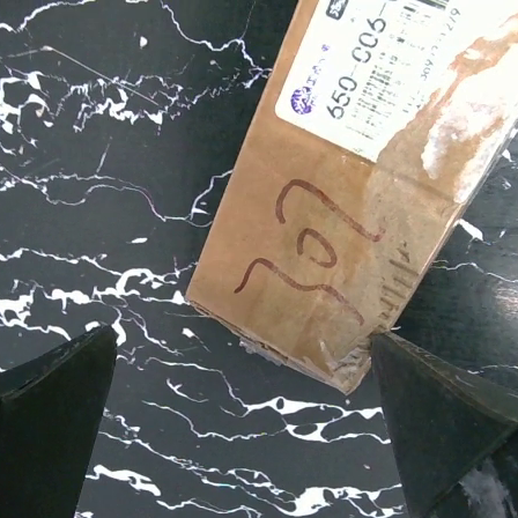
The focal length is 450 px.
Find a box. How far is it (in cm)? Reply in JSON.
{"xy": [393, 101], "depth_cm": 13.0}
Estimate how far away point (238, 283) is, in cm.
16.2
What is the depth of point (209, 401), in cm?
26.9
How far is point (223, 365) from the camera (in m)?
0.259
